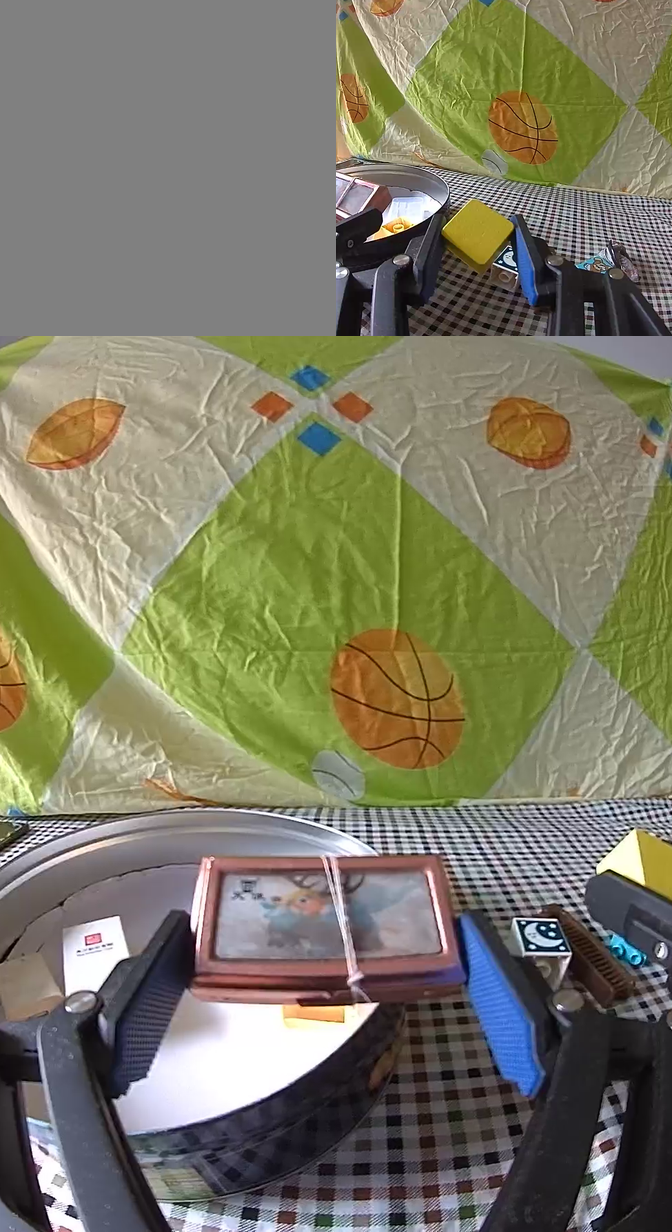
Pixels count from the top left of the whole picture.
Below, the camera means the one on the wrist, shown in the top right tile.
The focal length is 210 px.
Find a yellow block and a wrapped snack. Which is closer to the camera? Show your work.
Yellow block: at (477, 235), depth ≈ 10.2 cm
Wrapped snack: at (607, 259), depth ≈ 18.9 cm
Depths: 10.2 < 18.9
Closer: yellow block
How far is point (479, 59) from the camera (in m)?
0.41
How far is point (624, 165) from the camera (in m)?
0.39
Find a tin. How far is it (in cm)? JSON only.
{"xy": [436, 190], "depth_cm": 34.2}
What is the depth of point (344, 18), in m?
0.48
